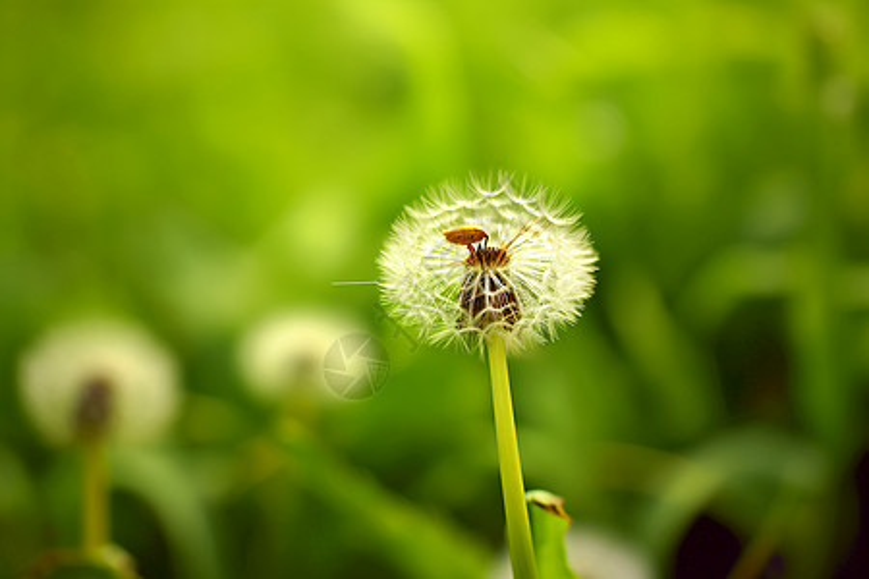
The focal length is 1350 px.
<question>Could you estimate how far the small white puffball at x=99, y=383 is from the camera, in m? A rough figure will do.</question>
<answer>It's roughly 0.39 metres from the lens.</answer>
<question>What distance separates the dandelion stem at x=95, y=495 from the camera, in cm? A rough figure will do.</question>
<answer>That's 32 centimetres.</answer>
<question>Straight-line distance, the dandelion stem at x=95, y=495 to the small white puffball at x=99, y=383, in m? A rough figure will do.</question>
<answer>About 0.08 metres.</answer>
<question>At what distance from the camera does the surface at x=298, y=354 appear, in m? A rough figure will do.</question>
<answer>I'd estimate 0.43 metres.</answer>
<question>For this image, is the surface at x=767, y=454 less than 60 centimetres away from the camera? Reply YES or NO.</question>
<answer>YES</answer>
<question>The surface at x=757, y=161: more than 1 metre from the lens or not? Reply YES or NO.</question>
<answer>NO</answer>
